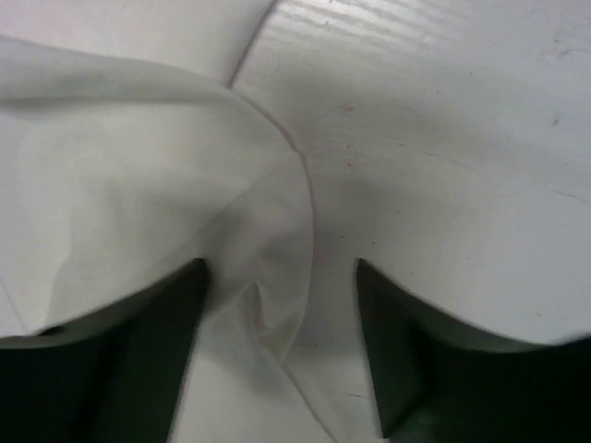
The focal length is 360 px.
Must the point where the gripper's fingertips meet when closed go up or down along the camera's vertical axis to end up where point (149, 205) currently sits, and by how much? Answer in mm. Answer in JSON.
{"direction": "up", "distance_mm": 25}

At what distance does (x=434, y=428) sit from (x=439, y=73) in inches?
4.37

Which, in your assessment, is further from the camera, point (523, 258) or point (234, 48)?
point (523, 258)

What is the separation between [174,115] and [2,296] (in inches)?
4.98

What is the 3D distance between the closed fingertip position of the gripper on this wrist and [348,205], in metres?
0.038

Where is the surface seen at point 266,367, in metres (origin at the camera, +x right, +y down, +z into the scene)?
(-0.015, 0.072, 0.185)

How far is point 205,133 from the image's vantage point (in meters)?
0.136

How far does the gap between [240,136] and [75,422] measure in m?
0.101

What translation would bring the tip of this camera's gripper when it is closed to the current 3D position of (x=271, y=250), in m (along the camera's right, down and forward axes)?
(-0.004, -0.006, 0.006)

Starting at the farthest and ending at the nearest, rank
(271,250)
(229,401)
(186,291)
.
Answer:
1. (229,401)
2. (271,250)
3. (186,291)

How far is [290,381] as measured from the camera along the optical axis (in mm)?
192

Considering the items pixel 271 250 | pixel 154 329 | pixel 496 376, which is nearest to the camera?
pixel 496 376

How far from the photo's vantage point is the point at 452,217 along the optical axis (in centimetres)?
14.9

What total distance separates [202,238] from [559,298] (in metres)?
0.163

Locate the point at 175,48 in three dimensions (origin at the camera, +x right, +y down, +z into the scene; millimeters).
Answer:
(-41, -62, 124)

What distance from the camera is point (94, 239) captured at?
0.511ft

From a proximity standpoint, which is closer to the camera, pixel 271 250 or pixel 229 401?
pixel 271 250

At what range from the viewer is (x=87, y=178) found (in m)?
0.144

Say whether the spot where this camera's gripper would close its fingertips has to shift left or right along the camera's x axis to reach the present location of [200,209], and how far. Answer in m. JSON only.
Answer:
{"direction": "left", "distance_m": 0.033}

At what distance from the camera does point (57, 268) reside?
164 millimetres

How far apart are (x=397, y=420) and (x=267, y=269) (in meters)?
0.086

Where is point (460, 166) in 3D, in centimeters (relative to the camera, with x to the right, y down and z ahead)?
(6.4, -2.4, 14.0)

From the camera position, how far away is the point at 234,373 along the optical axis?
189mm

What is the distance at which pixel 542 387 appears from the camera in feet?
0.137

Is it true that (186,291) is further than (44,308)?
No

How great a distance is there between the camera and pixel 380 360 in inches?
4.06

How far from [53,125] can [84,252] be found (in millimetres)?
55
